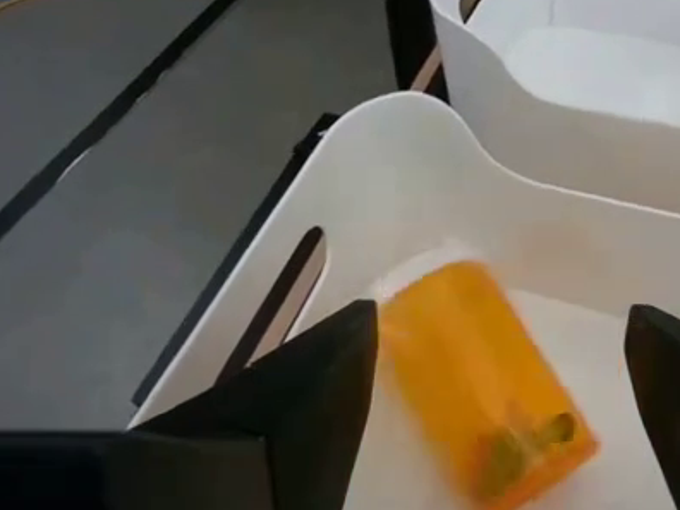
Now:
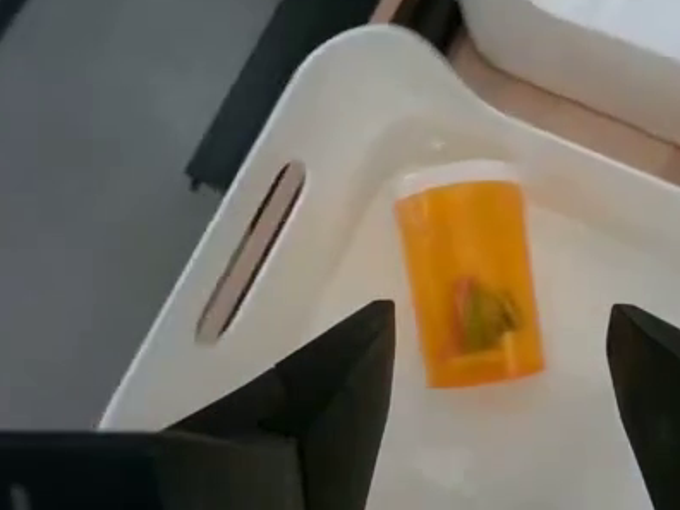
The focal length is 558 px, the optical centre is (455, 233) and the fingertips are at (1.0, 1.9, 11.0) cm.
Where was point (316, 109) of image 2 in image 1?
[341, 174]
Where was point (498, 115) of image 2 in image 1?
[509, 174]
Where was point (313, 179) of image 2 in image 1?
[331, 261]
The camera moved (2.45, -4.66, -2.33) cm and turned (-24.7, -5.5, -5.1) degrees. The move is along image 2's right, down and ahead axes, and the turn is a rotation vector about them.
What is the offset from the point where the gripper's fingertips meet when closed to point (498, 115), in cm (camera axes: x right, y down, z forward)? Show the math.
Match in image 1: (509, 174)
Lens distortion: small
Corrected for the turn = (509, 174) rotated by (24.7, 5.5, 5.1) degrees = (595, -93)
Parallax in y = -93 - 115 = -208 px
Pixels from centre = -93 - 233 = -326 px
Depth = (focal length · move down - pixels from centre · move ahead) / parallax = (558 · (-4.66) - (-326) · (-2.33)) / (-208) = (-2600.28 - 759.58) / (-208) = -3359.86 / (-208) = 16.2 cm
Right of the camera = (x - centre x) · depth / focal length = (498 - 455) · 16.2 / 558 = 1.2 cm
Down from the camera = (y - centre y) · depth / focal length = (115 - 233) · 16.2 / 558 = -3.4 cm
From the fingertips = (right, down, depth) - fingertips = (1.2, -3.4, 16.2) - (1.0, 1.9, 11.0) = (0.2, -5.3, 5.2) cm
Between the fingers? no
